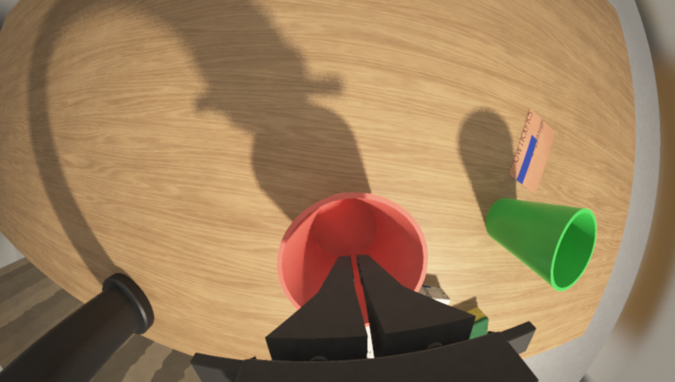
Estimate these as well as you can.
The cup at (351, 238): nearer than 5.4 cm to the end effector's fingertips?
1) No
2) Yes
1
What advance is still needed to bring the fingertips level with the card at (532, 152)?
1) 5.2 cm
2) 7.6 cm
2
Relative to the gripper, how far over to the left or right is the cup at (543, 237)?
1) left: 14.4 cm
2) right: 14.4 cm
2
